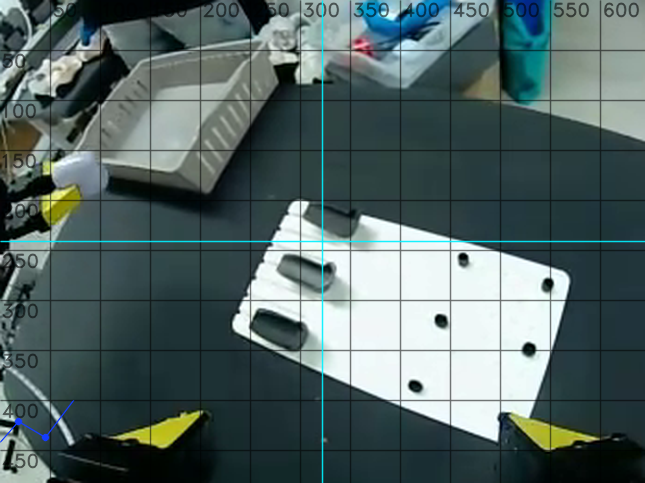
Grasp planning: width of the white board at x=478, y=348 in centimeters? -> 15.7 cm.
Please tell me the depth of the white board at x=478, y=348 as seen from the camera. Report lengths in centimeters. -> 31.8 cm.
